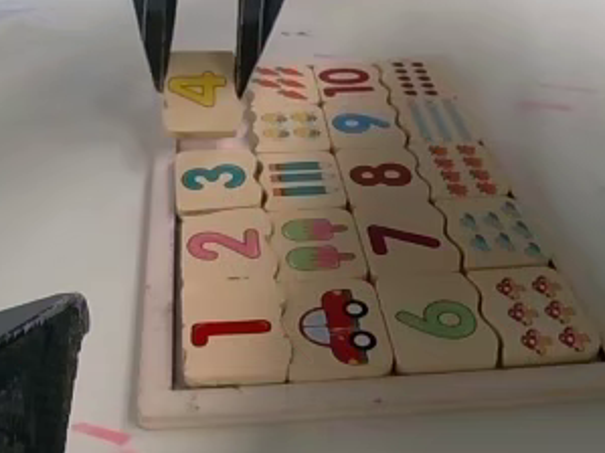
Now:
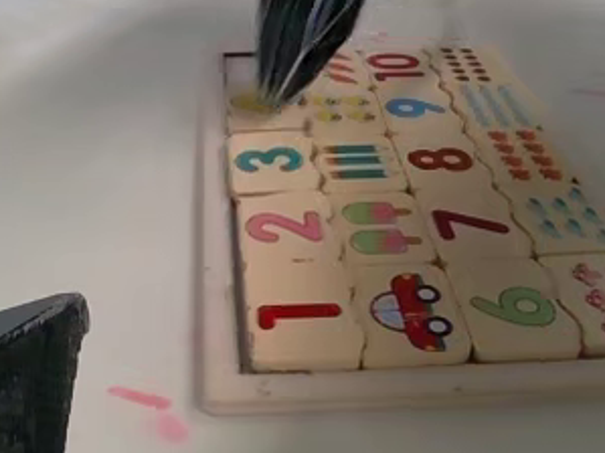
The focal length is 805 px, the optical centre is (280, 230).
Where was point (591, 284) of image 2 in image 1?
[515, 297]
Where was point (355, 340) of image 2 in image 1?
[282, 355]
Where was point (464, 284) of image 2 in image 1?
[391, 298]
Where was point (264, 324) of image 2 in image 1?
[197, 341]
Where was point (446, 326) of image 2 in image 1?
[370, 340]
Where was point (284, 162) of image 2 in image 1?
[228, 179]
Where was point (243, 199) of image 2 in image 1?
[187, 217]
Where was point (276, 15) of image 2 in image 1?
moved
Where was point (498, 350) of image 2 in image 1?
[419, 363]
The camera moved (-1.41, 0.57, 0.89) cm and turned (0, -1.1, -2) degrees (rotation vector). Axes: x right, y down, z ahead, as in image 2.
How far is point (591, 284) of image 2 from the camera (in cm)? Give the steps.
In image 1: (515, 297)
Lens distortion: small
With the camera's turn undone = (515, 297) rotated by (0, 1.1, 2) degrees = (529, 306)
Disparity in x = 529 - 591 = -62 px
Pixels from centre = 529 - 280 = 249 px
Depth = (focal length * move right - pixels from centre * move ahead) / disparity = (805 * (-1.41) - 249 * 0.89) / (-62) = (-1135.05 - 221.61) / (-62) = -1356.66 / (-62) = 21.9 cm
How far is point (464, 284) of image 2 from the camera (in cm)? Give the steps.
In image 1: (391, 298)
Lens distortion: small
With the camera's turn undone = (391, 298) rotated by (0, 1.1, 2) degrees = (404, 302)
Disparity in x = 404 - 464 = -60 px
Pixels from centre = 404 - 280 = 124 px
Depth = (focal length * move right - pixels from centre * move ahead) / disparity = (805 * (-1.41) - 124 * 0.89) / (-60) = (-1135.05 - 110.36) / (-60) = -1245.41 / (-60) = 20.8 cm
